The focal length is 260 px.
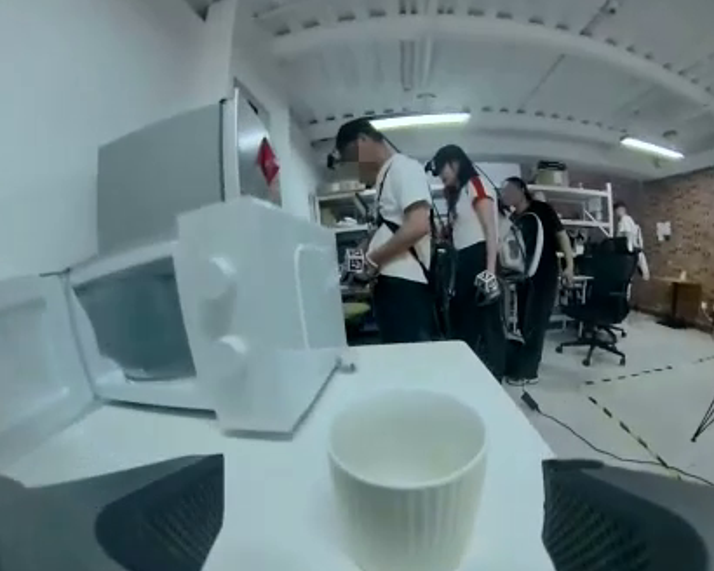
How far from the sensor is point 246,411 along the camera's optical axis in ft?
0.86

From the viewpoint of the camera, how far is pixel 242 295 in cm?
24.9

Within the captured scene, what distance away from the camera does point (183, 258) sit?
0.26 m

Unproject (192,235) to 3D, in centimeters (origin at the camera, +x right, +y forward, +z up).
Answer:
(-16.4, 25.2, 5.5)

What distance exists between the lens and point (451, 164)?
1453 millimetres

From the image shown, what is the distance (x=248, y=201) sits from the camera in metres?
0.24

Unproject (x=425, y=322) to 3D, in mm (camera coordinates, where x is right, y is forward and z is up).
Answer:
(296, 1110, -156)

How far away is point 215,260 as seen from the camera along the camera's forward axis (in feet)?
0.80

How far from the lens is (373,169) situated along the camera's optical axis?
122.3cm

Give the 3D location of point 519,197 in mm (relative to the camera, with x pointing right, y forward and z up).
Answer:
(1155, 1743, 682)

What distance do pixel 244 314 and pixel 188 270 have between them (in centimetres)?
7.8

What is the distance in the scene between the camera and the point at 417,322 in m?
1.10

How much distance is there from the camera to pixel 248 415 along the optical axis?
0.26 meters

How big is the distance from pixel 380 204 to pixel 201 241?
0.99 meters
